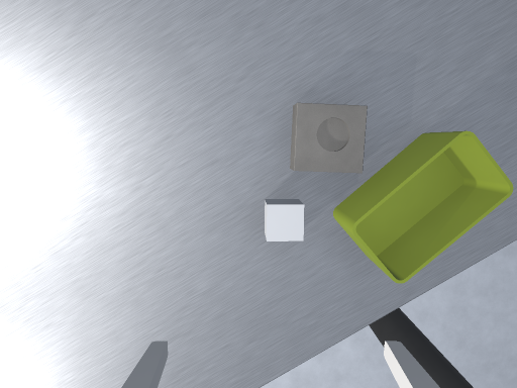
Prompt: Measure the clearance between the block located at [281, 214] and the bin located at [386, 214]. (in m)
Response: about 0.036 m

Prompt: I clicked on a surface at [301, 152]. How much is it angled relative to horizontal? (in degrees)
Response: about 0°

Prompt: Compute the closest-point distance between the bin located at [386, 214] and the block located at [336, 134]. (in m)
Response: about 0.018 m

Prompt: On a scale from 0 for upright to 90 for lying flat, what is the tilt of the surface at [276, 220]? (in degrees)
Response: about 90°

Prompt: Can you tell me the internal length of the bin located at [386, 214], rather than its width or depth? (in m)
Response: about 0.127 m

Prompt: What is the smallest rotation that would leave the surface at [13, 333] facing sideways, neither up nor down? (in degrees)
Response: about 90°

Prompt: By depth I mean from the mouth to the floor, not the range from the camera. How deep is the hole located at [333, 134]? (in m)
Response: about 0.006 m

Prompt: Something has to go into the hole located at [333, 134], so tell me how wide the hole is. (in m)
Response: about 0.032 m

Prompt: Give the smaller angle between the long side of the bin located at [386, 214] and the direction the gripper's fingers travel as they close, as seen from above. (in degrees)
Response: about 41°

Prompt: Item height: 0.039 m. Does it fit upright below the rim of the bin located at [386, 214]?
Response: yes

